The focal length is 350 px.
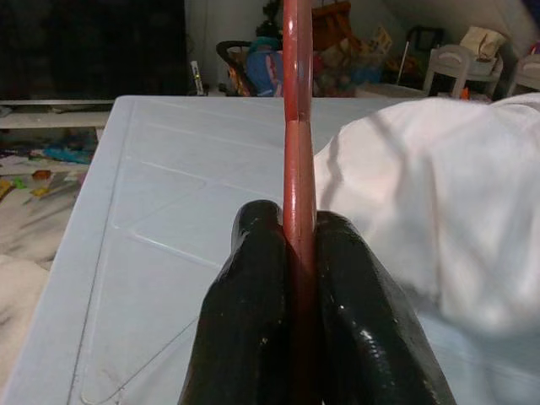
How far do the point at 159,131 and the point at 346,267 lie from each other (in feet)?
1.564

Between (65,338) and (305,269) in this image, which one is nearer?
(305,269)

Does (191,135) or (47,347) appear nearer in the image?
(47,347)

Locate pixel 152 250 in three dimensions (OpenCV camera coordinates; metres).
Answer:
(-0.091, 0.037, 0.257)

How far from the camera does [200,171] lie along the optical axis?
385 mm

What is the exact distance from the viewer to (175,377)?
17.1 cm

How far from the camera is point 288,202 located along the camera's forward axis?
0.080 m

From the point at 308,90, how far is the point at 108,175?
0.324 meters

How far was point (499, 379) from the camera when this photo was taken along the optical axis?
18.3 cm

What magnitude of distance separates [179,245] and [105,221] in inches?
2.88

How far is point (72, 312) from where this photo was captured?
202 millimetres

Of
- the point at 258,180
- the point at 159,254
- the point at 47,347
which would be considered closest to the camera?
the point at 47,347

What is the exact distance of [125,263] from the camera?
9.51 inches

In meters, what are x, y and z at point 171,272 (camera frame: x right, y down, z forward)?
(-0.071, 0.050, 0.238)

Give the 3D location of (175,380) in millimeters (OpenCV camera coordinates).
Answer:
(-49, 90, 170)

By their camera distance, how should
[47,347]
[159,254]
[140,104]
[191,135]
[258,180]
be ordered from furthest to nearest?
[140,104] → [191,135] → [258,180] → [159,254] → [47,347]

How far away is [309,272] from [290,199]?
0.018 metres

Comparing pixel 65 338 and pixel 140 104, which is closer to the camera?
pixel 65 338

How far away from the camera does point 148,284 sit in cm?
22.6

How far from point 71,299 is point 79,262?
0.117 feet

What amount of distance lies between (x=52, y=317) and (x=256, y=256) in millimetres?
190

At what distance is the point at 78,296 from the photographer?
0.213 m

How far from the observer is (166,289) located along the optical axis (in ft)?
0.732
